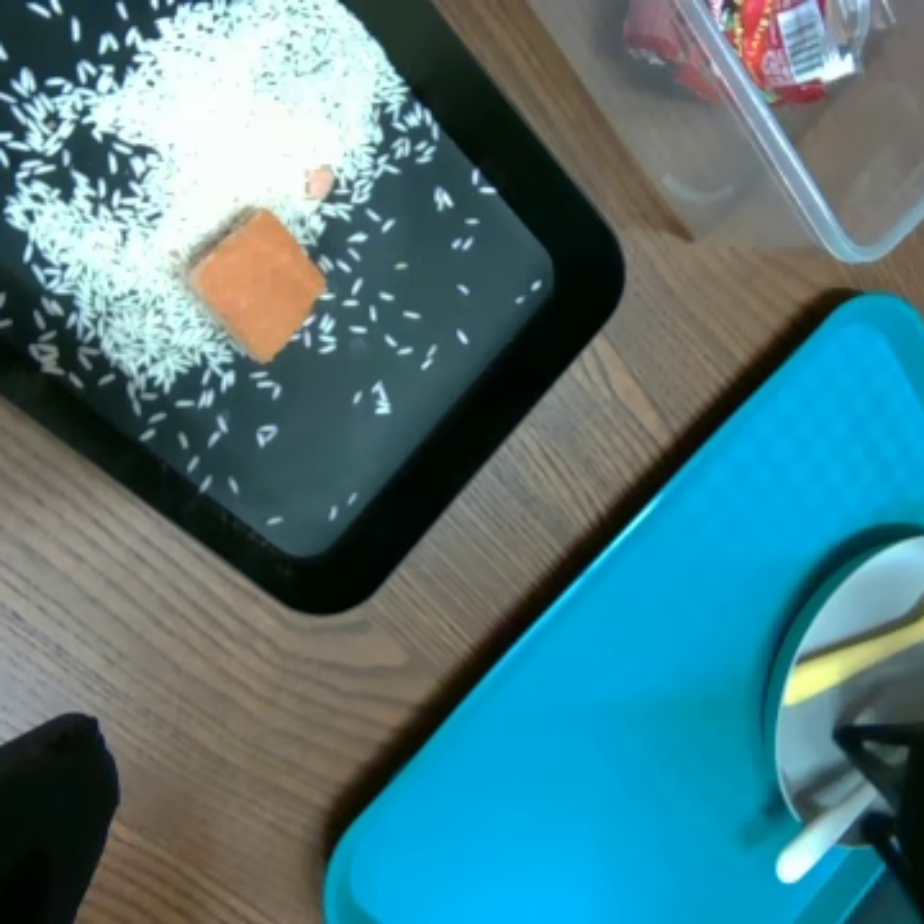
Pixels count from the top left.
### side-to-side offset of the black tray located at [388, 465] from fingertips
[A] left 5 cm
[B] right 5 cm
[A] left 5 cm

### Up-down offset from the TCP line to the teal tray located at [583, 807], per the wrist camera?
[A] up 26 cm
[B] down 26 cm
[B] down 26 cm

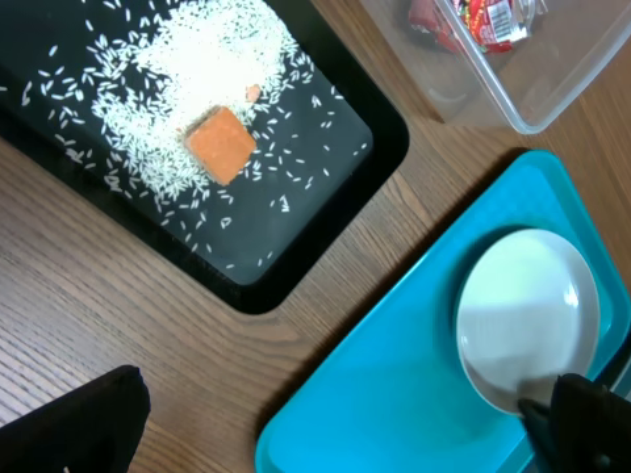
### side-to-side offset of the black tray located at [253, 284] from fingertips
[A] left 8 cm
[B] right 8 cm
[A] left 8 cm

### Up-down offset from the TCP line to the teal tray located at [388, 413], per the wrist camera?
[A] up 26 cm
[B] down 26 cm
[B] down 26 cm

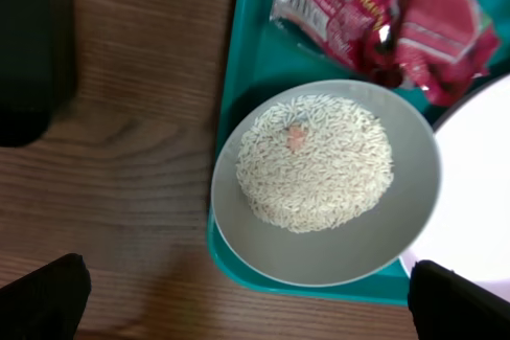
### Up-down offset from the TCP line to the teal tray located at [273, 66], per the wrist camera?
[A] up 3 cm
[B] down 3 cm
[A] up 3 cm

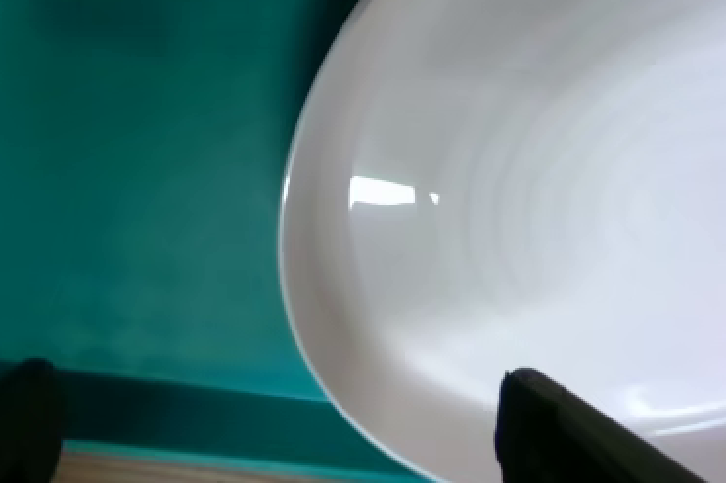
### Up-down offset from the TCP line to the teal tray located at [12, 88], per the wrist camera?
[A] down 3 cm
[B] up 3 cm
[B] up 3 cm

